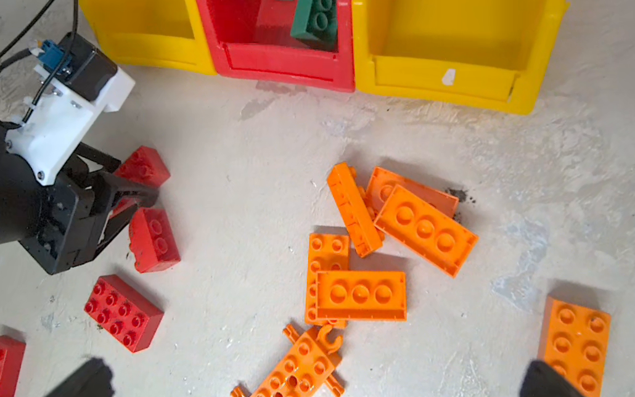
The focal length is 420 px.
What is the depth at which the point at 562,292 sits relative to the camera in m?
0.284

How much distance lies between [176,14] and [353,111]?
0.669ft

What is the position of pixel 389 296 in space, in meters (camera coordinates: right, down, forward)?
(0.052, 0.064, 0.305)

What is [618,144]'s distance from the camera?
0.278m

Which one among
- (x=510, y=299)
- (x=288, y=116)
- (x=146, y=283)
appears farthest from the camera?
(x=146, y=283)

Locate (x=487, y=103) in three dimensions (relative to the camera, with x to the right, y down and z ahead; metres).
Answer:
(0.113, -0.060, 0.274)

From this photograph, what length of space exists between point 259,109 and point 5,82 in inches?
12.64

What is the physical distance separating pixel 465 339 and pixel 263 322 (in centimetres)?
15.3

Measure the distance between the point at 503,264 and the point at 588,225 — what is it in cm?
5.9

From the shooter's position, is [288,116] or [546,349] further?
[288,116]

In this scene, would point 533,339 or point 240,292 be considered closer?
point 533,339

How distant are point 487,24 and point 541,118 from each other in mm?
77

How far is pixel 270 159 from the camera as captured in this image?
354 millimetres

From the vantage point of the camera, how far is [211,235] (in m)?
0.365

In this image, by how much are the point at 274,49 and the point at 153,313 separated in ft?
0.754

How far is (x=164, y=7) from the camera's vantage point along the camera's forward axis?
39.7 centimetres

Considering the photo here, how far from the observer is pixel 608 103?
0.281 meters

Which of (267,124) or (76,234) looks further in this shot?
(267,124)

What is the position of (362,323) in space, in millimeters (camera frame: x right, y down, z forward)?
(34, 86, 321)

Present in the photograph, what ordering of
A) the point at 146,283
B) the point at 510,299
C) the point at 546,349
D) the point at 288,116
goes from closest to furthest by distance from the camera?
the point at 546,349 < the point at 510,299 < the point at 288,116 < the point at 146,283

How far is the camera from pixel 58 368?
404 millimetres

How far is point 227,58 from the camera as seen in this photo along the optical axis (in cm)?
32.6

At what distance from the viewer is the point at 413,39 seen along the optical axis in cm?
31.9
